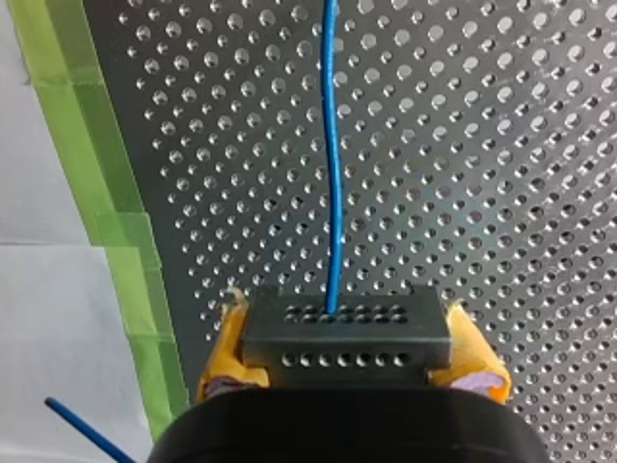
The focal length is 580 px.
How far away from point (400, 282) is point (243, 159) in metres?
0.143

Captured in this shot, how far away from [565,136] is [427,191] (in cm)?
9.2

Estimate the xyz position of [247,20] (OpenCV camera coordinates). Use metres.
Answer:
(-0.037, -0.128, 0.360)

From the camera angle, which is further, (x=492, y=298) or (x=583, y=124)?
(x=492, y=298)

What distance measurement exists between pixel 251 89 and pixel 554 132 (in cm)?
19.3

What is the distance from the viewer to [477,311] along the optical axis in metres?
0.423

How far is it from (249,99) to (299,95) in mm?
33

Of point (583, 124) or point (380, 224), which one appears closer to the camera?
point (583, 124)

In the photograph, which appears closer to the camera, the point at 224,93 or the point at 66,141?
the point at 224,93

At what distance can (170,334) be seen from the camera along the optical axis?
47.4cm

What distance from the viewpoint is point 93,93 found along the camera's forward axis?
39.6 centimetres

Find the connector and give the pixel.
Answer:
(346,334)

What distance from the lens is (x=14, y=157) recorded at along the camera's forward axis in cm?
42.6

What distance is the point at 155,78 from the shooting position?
38.4cm

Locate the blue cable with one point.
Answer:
(334, 153)

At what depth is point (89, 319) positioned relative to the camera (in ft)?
1.588

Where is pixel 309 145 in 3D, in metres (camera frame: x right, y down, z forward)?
(0.001, -0.057, 0.388)

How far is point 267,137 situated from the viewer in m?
0.390

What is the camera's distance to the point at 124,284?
18.11 inches
